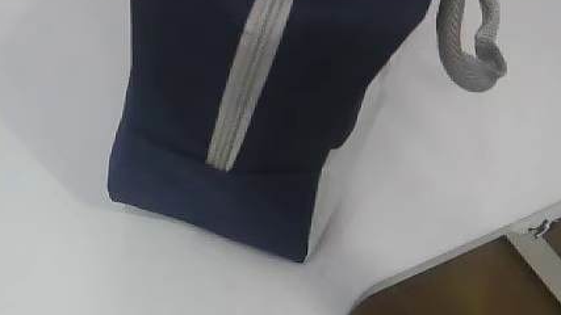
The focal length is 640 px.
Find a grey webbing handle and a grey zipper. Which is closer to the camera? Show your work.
Grey webbing handle: at (477, 71), depth ≈ 33.1 cm
Grey zipper: at (264, 25), depth ≈ 26.2 cm
Compare the depths: 26.2 < 33.1
Closer to the camera: grey zipper
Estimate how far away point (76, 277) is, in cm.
41.9
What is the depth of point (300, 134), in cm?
31.1
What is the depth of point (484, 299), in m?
1.264
